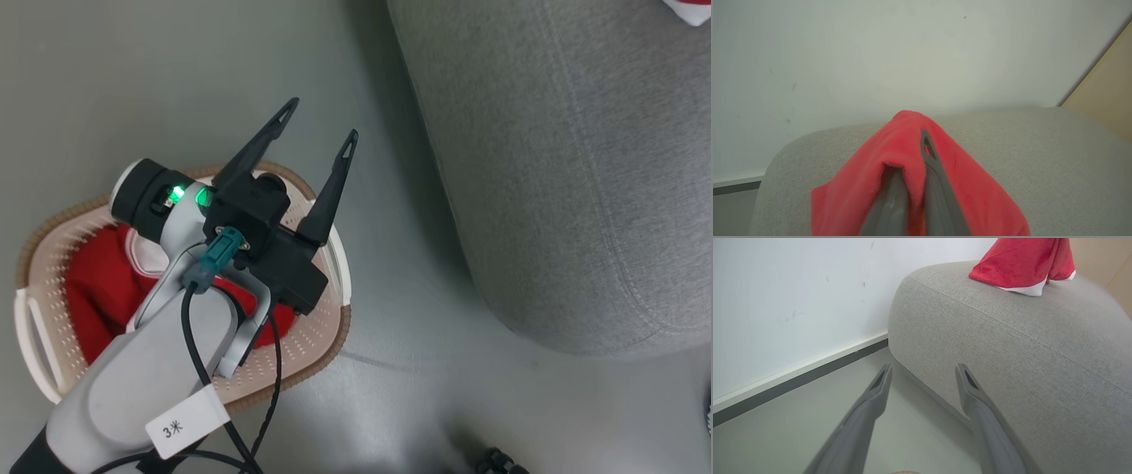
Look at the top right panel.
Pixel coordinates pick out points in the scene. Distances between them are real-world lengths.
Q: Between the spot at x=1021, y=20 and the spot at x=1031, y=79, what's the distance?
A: It's about 0.224 m.
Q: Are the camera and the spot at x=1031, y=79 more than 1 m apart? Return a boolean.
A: False
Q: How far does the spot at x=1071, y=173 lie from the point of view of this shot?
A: I'd estimate 0.276 m.
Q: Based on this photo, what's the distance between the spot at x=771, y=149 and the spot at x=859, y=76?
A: It comes to 0.307 m.
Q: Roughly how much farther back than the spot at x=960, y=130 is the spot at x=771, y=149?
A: The spot at x=771, y=149 is 0.102 m farther back.
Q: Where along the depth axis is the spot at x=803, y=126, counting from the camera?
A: It's about 0.382 m away.
